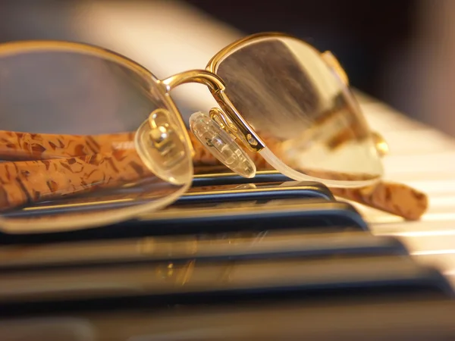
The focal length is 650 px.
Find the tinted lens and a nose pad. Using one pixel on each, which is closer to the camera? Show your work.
Tinted lens: pixel (300, 107), depth ≈ 16.0 cm
Nose pad: pixel (164, 148), depth ≈ 13.0 cm
Comparison: 13.0 < 16.0
Closer: nose pad
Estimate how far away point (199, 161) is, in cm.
14.1
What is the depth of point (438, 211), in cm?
14.5
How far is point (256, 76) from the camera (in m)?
0.146
